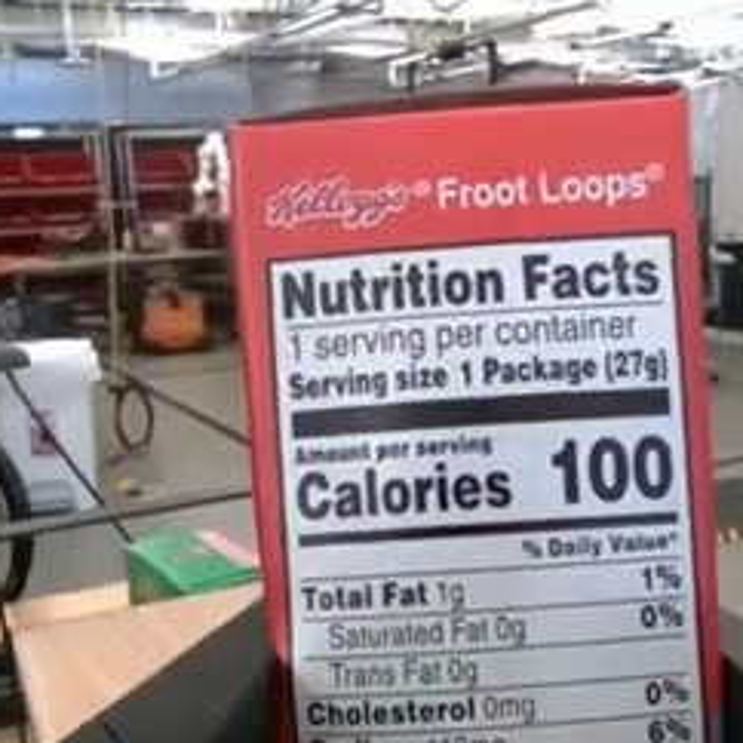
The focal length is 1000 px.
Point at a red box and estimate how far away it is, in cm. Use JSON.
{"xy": [468, 234], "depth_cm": 8.7}
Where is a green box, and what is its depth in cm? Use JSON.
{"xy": [185, 563], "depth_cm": 43.6}
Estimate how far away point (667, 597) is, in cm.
8.7
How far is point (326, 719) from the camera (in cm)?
8.8
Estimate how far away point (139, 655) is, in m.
0.287
